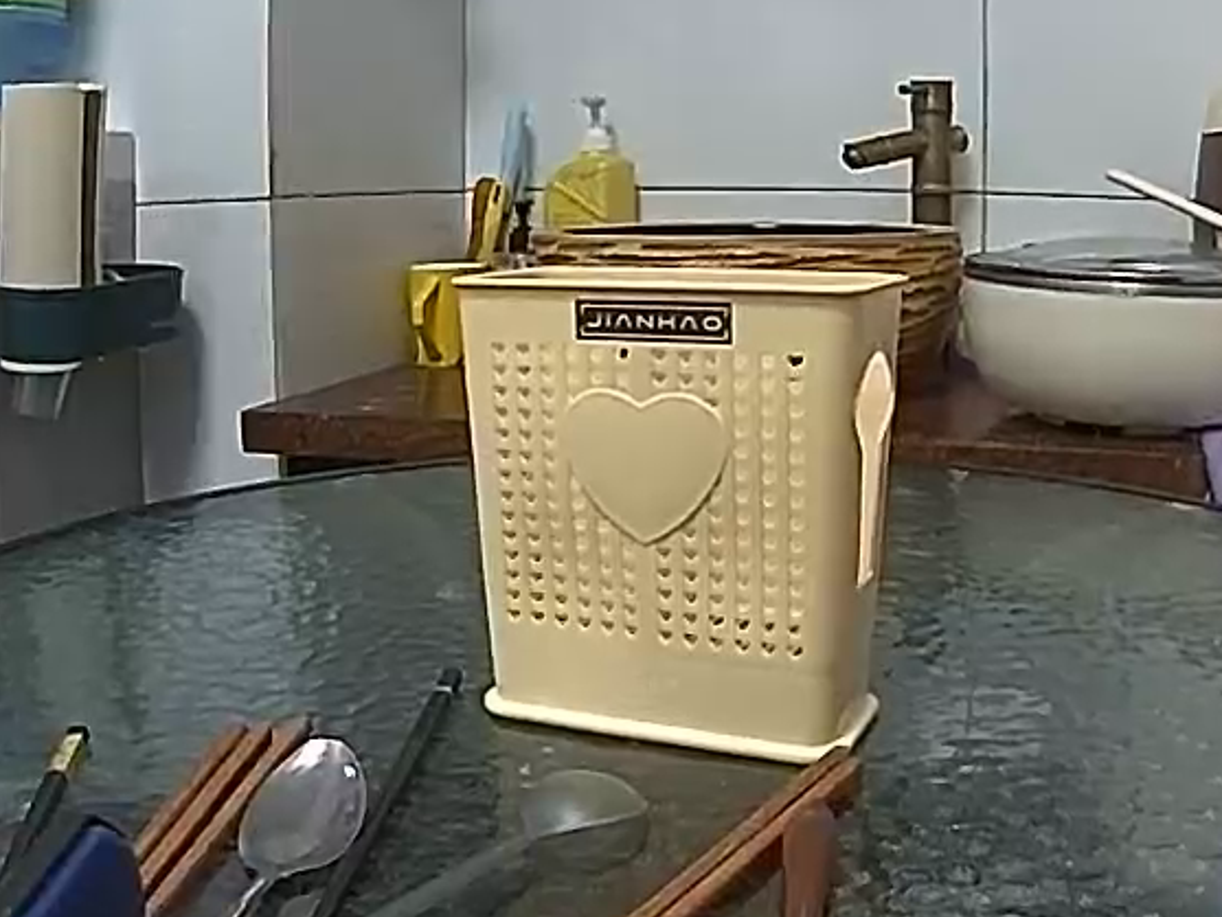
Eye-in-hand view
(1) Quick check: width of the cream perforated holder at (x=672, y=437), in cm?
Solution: To fit around the cream perforated holder at (x=672, y=437), the fingers should spread 13.7 cm.
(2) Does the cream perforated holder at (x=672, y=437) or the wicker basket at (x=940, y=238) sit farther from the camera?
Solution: Of the cream perforated holder at (x=672, y=437) and the wicker basket at (x=940, y=238), the more remote from the camera is the wicker basket.
